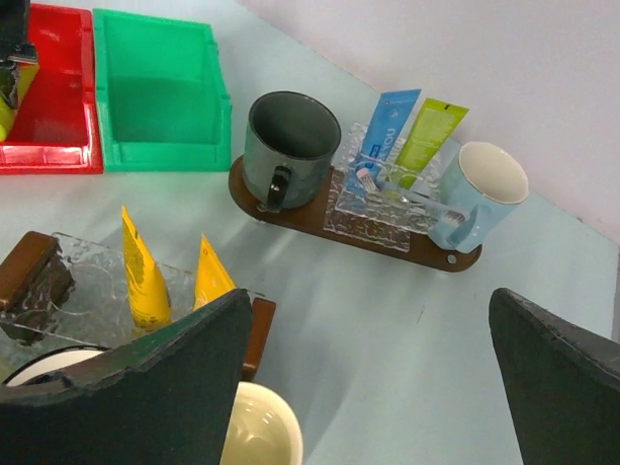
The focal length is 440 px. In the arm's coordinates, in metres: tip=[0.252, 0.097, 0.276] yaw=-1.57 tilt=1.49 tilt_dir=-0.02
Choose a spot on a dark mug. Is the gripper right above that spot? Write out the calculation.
Dark mug: at (292, 126)
Spot straight below the gripper: (287, 417)
Error right in the picture ≈ -0.026 m
Error up in the picture ≈ 0.293 m
Picture right, in the arm's axes = (cos(yaw), sin(yaw)) = (cos(-1.57), sin(-1.57)) = (0.001, -1.000)
Picture up, in the arm's axes = (-sin(yaw), cos(yaw)) = (1.000, 0.001)
Move = error right × picture right + error up × picture up = -0.026 × (0.001, -1.000) + 0.293 × (1.000, 0.001) = (0.293, 0.026) m
Goal = tip + move = (0.252, 0.097) + (0.293, 0.026) = (0.545, 0.123) m
Distance to move = √(0.293² + 0.026²) = 0.294 m
Lined up (within 0.02 m)? 0.294 ≥ 0.02, so no
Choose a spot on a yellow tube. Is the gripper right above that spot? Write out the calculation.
Yellow tube: at (150, 303)
Spot straight below the gripper: (287, 417)
Error right in the picture ≈ -0.103 m
Error up in the picture ≈ 0.063 m
Picture right, in the arm's axes = (cos(yaw), sin(yaw)) = (cos(-1.57), sin(-1.57)) = (0.001, -1.000)
Picture up, in the arm's axes = (-sin(yaw), cos(yaw)) = (1.000, 0.001)
Move = error right × picture right + error up × picture up = -0.103 × (0.001, -1.000) + 0.063 × (1.000, 0.001) = (0.063, 0.103) m
Goal = tip + move = (0.252, 0.097) + (0.063, 0.103) = (0.315, 0.200) m
Distance to move = √(0.063² + 0.103²) = 0.121 m
Lined up (within 0.02 m)? 0.121 ≥ 0.02, so no
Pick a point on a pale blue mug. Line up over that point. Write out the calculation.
Pale blue mug: at (480, 164)
Spot straight below the gripper: (287, 417)
Error right in the picture ≈ 0.172 m
Error up in the picture ≈ 0.262 m
Picture right, in the arm's axes = (cos(yaw), sin(yaw)) = (cos(-1.57), sin(-1.57)) = (0.001, -1.000)
Picture up, in the arm's axes = (-sin(yaw), cos(yaw)) = (1.000, 0.001)
Move = error right × picture right + error up × picture up = 0.172 × (0.001, -1.000) + 0.262 × (1.000, 0.001) = (0.262, -0.172) m
Goal = tip + move = (0.252, 0.097) + (0.262, -0.172) = (0.514, -0.075) m
Distance to move = √(0.262² + (-0.172)²) = 0.313 m
Lined up to begin with (within 0.02 m)? 0.313 ≥ 0.02, so no
